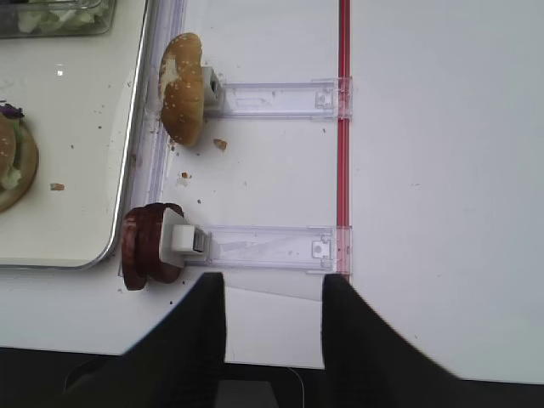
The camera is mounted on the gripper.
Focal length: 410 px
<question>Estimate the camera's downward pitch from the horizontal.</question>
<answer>about 75 degrees</answer>
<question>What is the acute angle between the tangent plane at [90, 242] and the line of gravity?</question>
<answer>about 89 degrees</answer>
